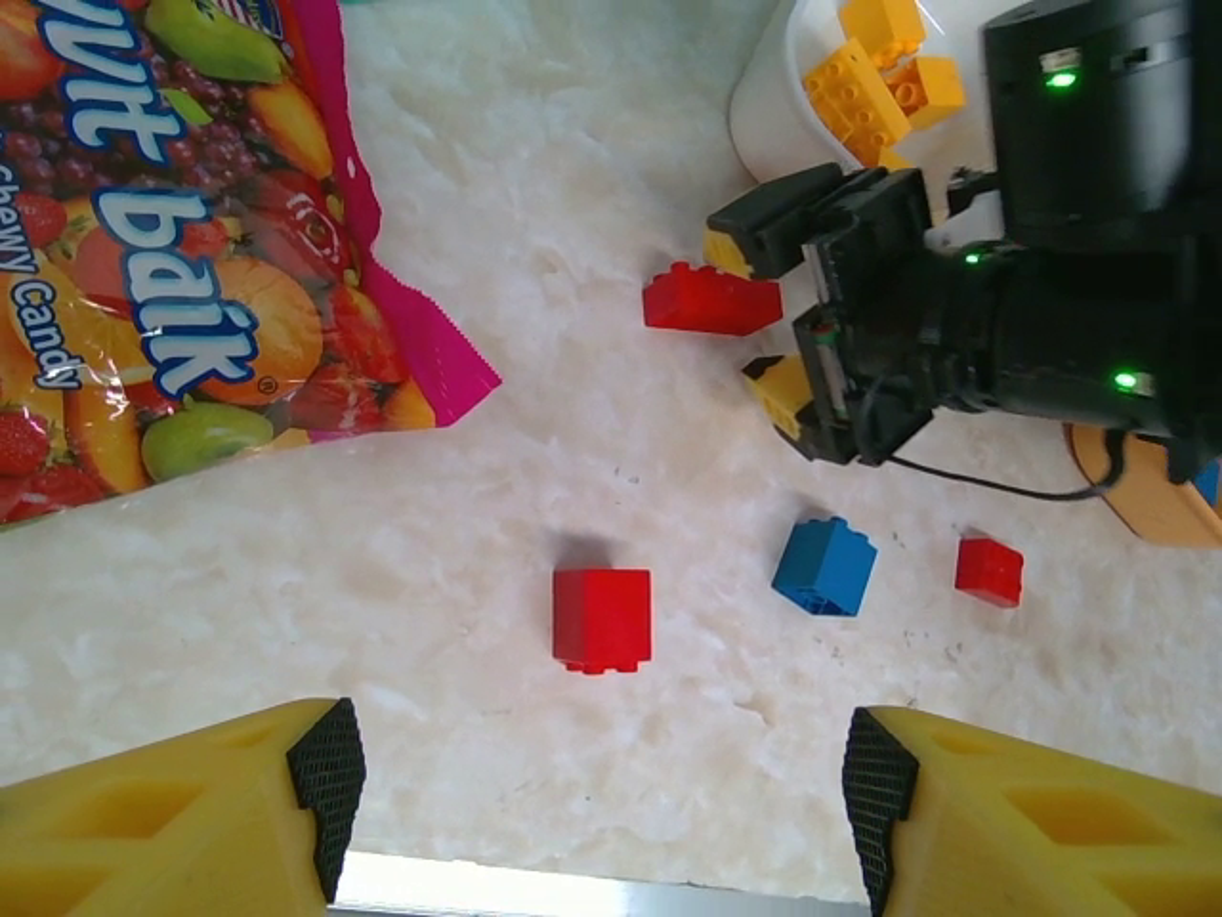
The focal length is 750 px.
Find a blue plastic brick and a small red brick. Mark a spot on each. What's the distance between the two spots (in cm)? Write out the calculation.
Blue plastic brick: pixel (825, 566), depth ≈ 36.8 cm
Small red brick: pixel (990, 570), depth ≈ 44.5 cm
Offset across the image ≈ 12.3 cm
Depth offset = 44.5 - 36.8 = 7.7 cm
Total distance = √(offset across the image² + depth offset²) = √(12.3² + 7.7²) = 14.5 cm
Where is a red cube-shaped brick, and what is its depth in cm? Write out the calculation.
Pixel: (602, 618)
Edge pixels: (602, 568), (602, 673)
Size in the image = 673 - 568 = 105 px
True size ≈ 4.3 cm
Distance from the camera = focal length × true size / size in the image = 750 × 4.3 / 105 = 30.7 cm
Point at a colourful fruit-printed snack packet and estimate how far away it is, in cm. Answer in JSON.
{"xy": [172, 287], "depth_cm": 23.0}
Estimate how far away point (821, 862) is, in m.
0.380
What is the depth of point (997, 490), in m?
0.487
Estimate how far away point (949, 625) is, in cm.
44.8
